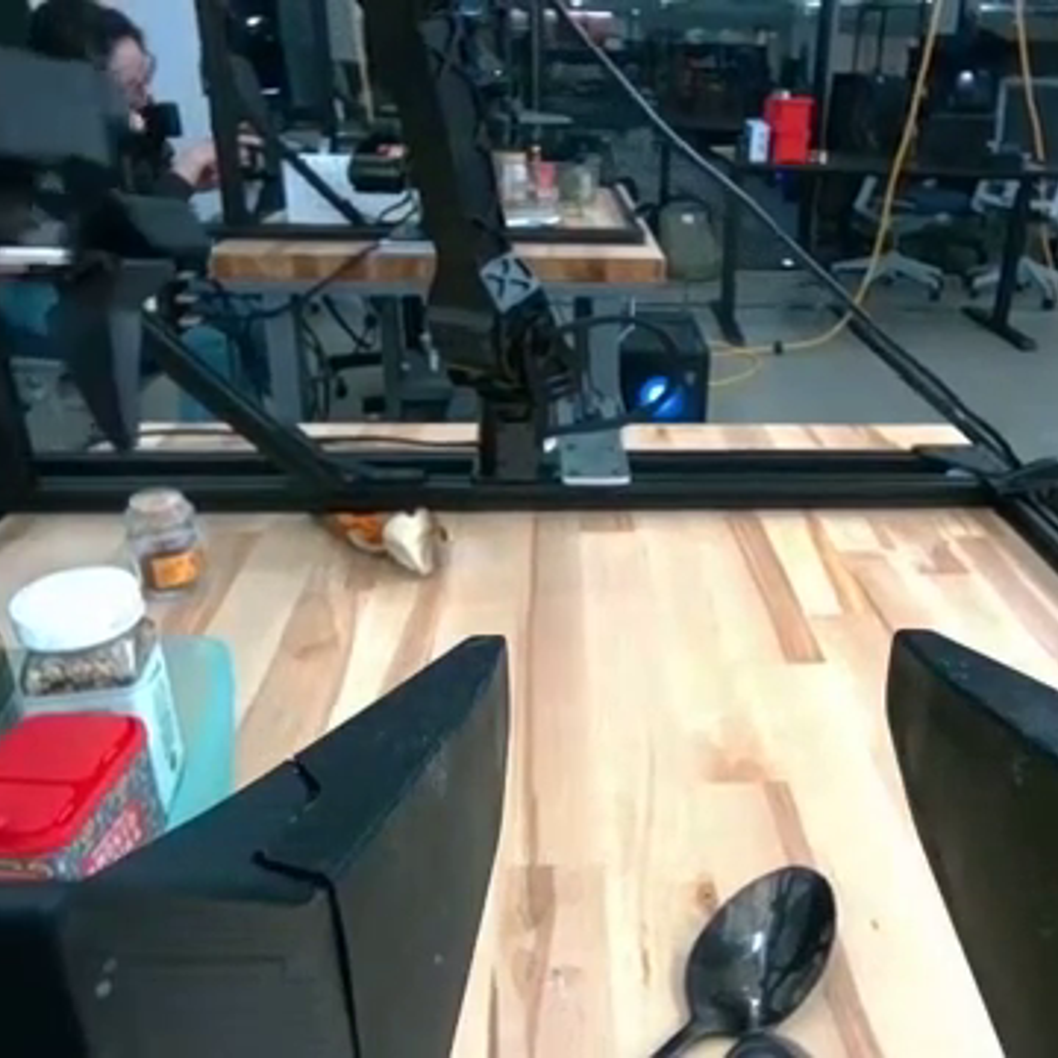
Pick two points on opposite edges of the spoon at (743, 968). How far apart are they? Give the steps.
Real size ≈ 4.2 cm
Edges: (695, 944), (802, 998)
Size in the image = sqrt((802 - 695)^2 + (998 - 944)^2) = 120 px
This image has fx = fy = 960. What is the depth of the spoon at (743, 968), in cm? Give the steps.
Distance = focal length * real size / size in the image = 960 * 4.2 / 120 = 33.6 cm
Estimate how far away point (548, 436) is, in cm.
76.2
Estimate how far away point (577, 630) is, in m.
0.569
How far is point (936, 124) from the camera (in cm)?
420.9
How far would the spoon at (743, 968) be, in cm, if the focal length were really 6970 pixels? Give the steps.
Distance = focal length * real size / size in the image = 6970 * 4.2 / 120 = 243.9 cm
